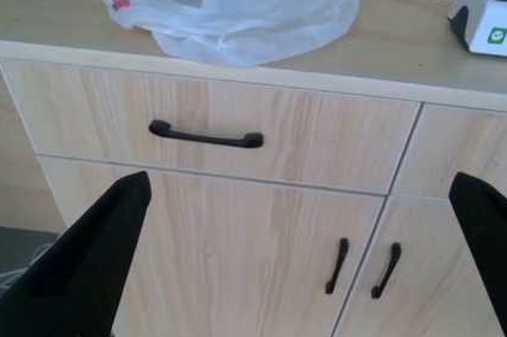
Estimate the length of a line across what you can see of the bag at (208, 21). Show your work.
Real span ≈ 25.5 cm
Endpoints: (115, 21), (352, 21)
Span in pixels = 352 − 115 = 237 px
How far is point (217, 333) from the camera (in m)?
0.801
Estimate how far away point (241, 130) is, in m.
0.456
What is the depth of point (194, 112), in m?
0.444
